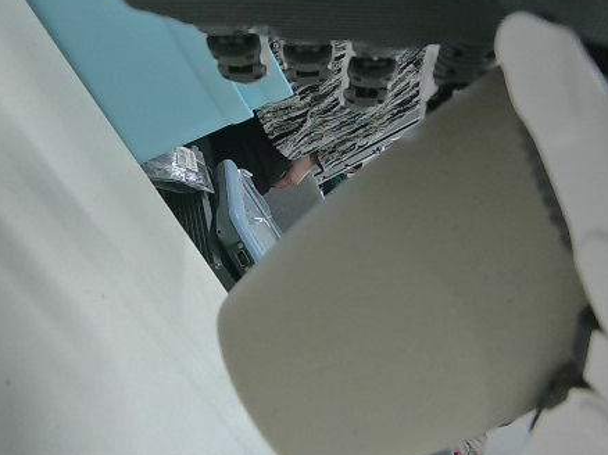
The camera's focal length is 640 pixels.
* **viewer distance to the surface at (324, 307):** 0.127 m
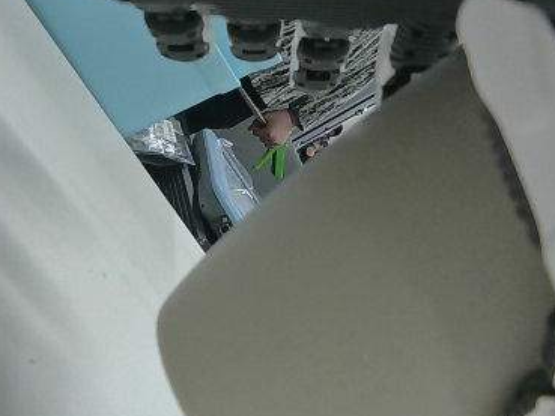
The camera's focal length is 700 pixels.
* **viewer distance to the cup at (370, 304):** 0.118 m
